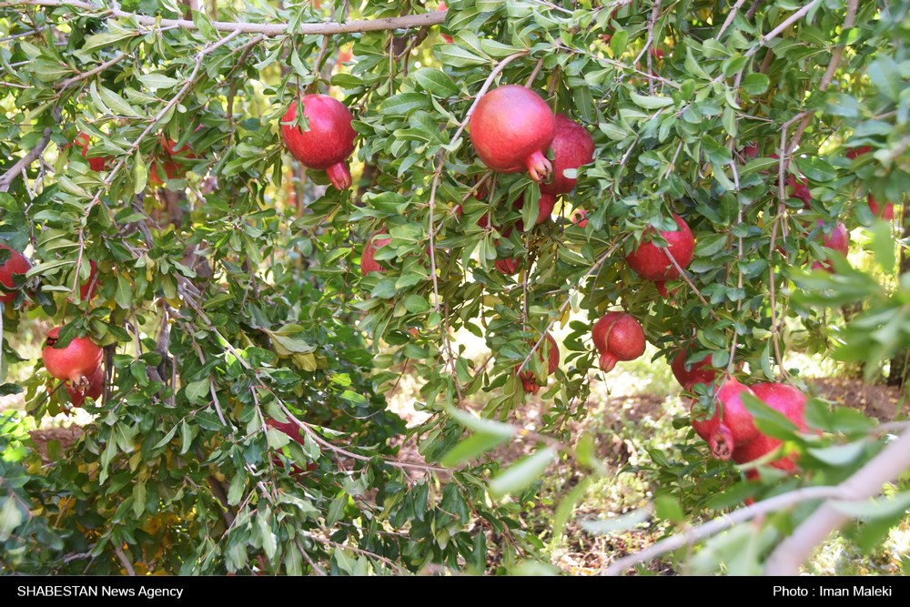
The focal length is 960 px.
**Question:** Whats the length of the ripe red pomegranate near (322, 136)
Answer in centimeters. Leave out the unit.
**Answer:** 12.2

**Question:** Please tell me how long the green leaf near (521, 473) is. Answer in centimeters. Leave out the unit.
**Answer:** 4.9

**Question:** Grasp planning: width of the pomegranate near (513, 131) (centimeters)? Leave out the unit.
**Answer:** 8.4

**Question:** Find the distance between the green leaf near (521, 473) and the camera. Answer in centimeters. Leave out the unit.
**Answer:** 60.1

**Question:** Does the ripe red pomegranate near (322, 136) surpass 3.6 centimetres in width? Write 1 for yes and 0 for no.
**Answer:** 1

